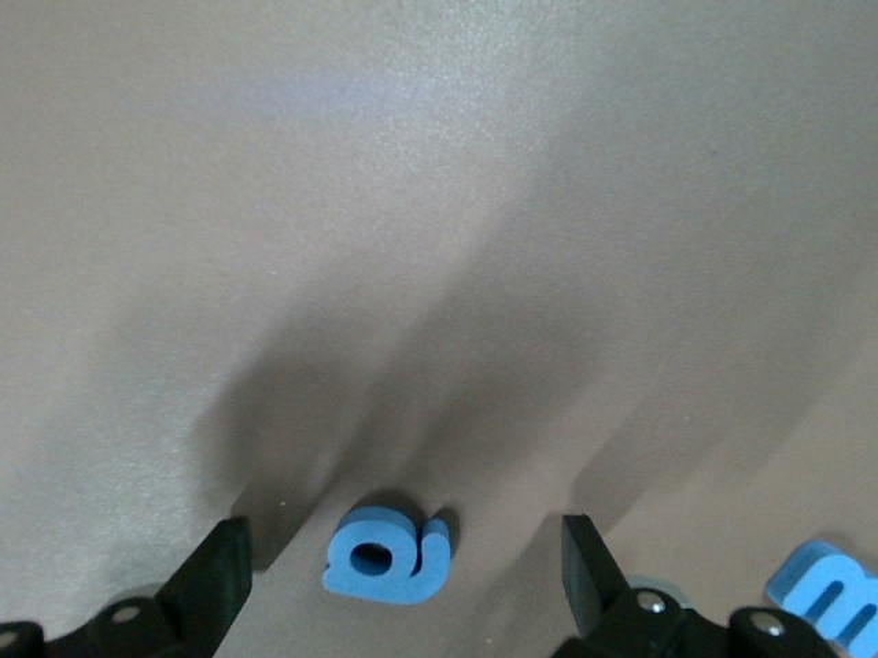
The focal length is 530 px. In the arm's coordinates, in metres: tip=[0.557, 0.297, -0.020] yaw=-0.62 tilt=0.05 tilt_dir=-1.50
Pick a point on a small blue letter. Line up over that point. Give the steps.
Small blue letter: at (376, 565)
Where the gripper would land: (407, 524)
Offset right in the image: about -0.008 m
Offset up in the image: about -0.002 m
Image right, in the arm's axes = (cos(yaw), sin(yaw)) = (cos(-0.62), sin(-0.62)) = (0.814, -0.581)
Image up, in the arm's axes = (-sin(yaw), cos(yaw)) = (0.581, 0.814)
Move = offset right * image right + offset up * image up = -0.008 * (0.814, -0.581) + (-0.002) * (0.581, 0.814) = (-0.008, 0.003) m
New position = tip + move = (0.557, 0.297) + (-0.008, 0.003) = (0.549, 0.300) m
Length of the move = sqrt((-0.008)^2 + 0.003^2) = 0.009 m
Lined up before moving (within 0.02 m)? 0.009 < 0.02, so yes
